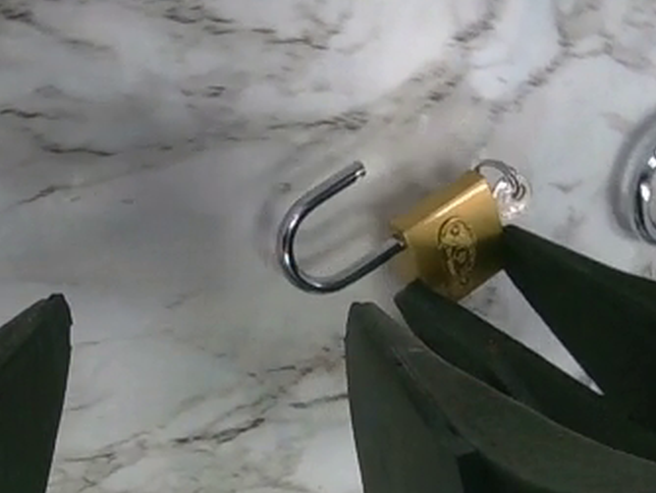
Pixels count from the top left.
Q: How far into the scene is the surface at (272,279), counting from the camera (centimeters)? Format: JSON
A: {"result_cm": 22.9}
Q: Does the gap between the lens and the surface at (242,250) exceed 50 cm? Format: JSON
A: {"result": false}
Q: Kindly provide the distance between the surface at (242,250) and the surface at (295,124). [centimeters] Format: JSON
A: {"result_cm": 3.9}
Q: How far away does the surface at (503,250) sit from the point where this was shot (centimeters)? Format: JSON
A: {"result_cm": 23.8}
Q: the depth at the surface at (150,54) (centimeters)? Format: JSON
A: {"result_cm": 18.3}
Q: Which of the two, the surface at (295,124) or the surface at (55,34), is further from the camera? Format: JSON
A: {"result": "surface at (295,124)"}
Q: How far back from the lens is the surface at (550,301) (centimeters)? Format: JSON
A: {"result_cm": 23.6}
